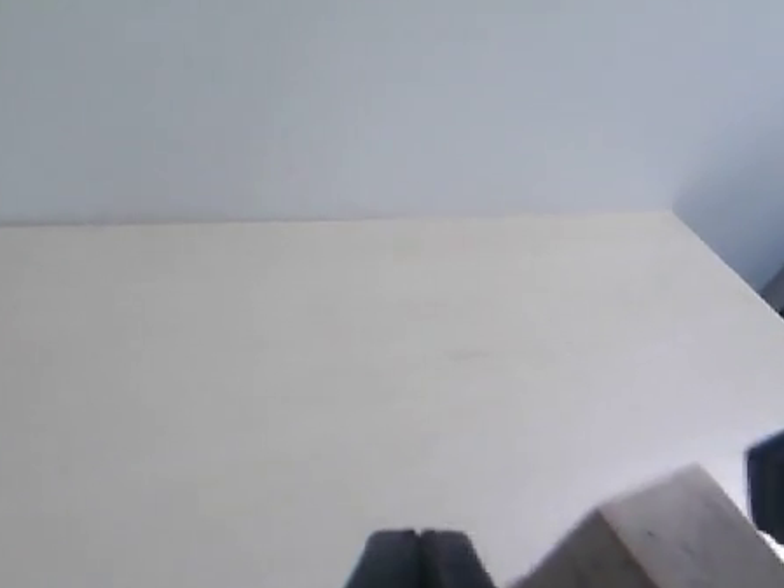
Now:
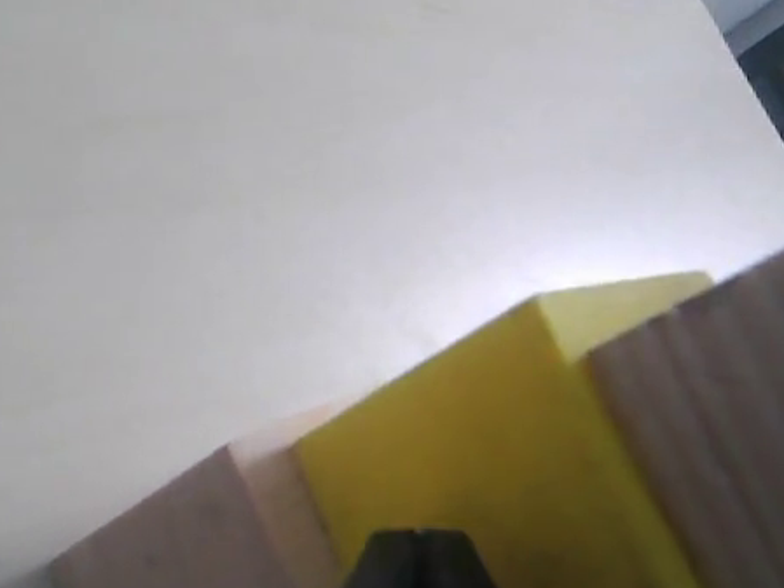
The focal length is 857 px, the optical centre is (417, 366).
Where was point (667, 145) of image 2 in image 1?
[688, 413]
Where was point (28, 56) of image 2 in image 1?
[149, 497]
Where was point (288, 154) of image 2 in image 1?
[330, 514]
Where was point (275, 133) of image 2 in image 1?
[319, 501]
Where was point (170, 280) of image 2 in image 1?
out of view
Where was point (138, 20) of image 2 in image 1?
[221, 449]
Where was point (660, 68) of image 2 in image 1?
[677, 346]
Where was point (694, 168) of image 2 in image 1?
[720, 426]
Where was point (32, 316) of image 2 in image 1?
out of view
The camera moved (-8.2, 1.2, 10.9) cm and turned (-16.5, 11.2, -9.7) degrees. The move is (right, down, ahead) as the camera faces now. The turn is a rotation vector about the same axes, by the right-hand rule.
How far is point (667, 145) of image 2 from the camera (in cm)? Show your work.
Same point in image 1: (688, 413)
Lens distortion: small
Without the rotation = (688, 413) rotated by (16.5, -11.2, 9.7) degrees = (525, 197)
Shift in x = 525 - 667 = -142 px
Pixels from centre = 525 - 417 = 108 px
Depth = (focal length * move right - pixels from centre * move ahead) / shift = (857 * (-8.2) - 108 * 10.9) / (-142) = (-7027.4 - 1177.2) / (-142) = -8204.6 / (-142) = 57.8 cm
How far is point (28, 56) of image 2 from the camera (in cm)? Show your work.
Same point in image 1: (149, 497)
Lens distortion: small
Without the rotation = (149, 497) rotated by (16.5, -11.2, 9.7) degrees = (-51, 182)
Shift in y = 182 - 56 = 126 px
Pixels from centre = 182 - 366 = -184 px
Depth = (focal length * move down - pixels from centre * move ahead) / shift = (857 * 1.2 - (-184) * 10.9) / 126 = (1028.4 - (-2005.6)) / 126 = 3034 / 126 = 24.1 cm
